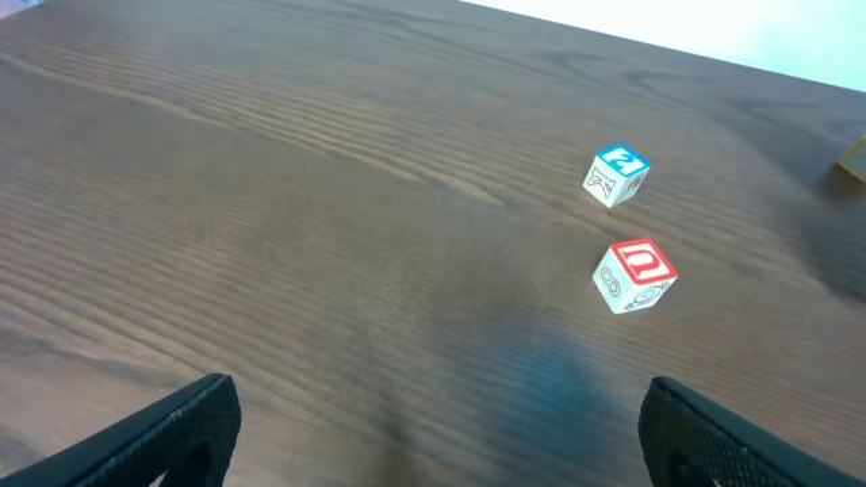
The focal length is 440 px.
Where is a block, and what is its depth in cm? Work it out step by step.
Location: (636, 275)
Endpoints: (603, 297), (662, 253)
Size in the image = √((662 - 603)² + (297 - 253)²) = 74 px
Real size ≈ 4.2 cm
Depth = focal length · real size / size in the image = 440 · 4.2 / 74 = 25.0 cm
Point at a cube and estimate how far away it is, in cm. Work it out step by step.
Location: (620, 168)
Endpoints: (598, 199), (633, 150)
Size in the image = √((633 - 598)² + (199 - 150)²) = 60 px
Real size ≈ 4.2 cm
Depth = focal length · real size / size in the image = 440 · 4.2 / 60 = 30.8 cm
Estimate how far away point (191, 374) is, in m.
0.216
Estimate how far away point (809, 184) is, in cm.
36.9
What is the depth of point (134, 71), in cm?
38.4
